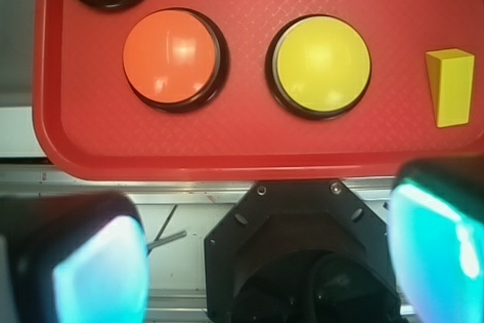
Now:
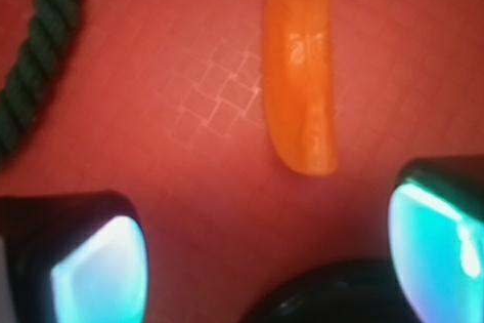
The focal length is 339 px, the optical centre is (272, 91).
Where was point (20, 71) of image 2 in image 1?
out of view
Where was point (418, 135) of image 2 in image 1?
out of view
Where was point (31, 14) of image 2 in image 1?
out of view
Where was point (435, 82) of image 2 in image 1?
out of view
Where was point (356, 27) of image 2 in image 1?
out of view
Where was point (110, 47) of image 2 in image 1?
out of view
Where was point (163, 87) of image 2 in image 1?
out of view
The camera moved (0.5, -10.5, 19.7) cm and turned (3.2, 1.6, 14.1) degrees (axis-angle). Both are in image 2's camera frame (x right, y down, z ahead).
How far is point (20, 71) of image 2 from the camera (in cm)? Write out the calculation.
In image 1: out of view, so can't triangulate
Depth by eye ~ 10.7 cm
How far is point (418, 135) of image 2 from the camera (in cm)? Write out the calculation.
In image 1: out of view, so can't triangulate
Depth by eye ~ 11.3 cm
